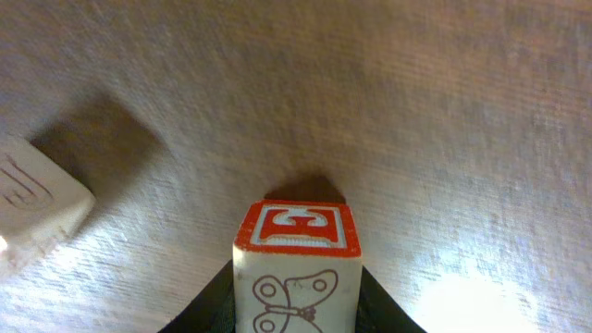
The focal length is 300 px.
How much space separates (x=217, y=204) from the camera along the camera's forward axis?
9.7 centimetres

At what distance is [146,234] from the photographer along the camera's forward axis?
4.06 inches

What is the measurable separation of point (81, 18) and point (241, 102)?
0.052 meters

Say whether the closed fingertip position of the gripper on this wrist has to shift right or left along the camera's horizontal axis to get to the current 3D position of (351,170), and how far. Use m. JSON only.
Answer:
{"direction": "right", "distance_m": 0.017}

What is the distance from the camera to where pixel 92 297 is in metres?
0.113

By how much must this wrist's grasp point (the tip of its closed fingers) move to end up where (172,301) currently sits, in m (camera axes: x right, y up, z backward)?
(-0.044, -0.015, -0.015)

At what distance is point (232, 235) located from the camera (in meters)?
0.100

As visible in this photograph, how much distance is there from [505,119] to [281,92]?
62 millimetres

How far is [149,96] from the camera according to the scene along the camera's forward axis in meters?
0.090

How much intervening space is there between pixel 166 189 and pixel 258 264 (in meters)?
0.047

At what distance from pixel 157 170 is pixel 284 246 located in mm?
52

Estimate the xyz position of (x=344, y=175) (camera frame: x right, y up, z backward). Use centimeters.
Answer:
(1.5, -0.3, -9.0)

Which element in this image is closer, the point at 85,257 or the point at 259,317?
the point at 259,317

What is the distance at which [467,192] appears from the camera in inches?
3.46

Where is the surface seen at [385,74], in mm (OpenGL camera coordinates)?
(25, 25, -81)

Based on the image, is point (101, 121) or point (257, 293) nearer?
point (257, 293)

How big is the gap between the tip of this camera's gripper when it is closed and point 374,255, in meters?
0.027

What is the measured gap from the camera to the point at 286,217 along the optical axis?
0.083 m

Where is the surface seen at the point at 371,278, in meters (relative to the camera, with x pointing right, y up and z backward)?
(0.020, -0.030, -0.078)

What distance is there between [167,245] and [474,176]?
0.329ft

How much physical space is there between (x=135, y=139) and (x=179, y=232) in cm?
3.4

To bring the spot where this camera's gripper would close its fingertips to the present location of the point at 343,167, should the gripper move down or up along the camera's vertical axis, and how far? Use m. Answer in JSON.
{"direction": "up", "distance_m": 0.034}

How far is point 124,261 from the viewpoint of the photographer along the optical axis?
107 millimetres

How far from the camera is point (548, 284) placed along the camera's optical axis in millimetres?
93

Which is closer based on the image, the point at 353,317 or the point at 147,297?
the point at 353,317
